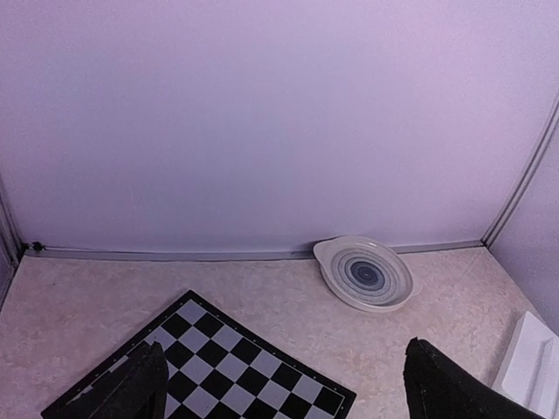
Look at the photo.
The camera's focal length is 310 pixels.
[INFO] distance the surface at (250, 296) to the surface at (44, 265): 358 millimeters
[INFO] estimated depth of the surface at (397, 345): 443 millimeters
[INFO] the surface at (409, 245) observed depth: 704 millimeters
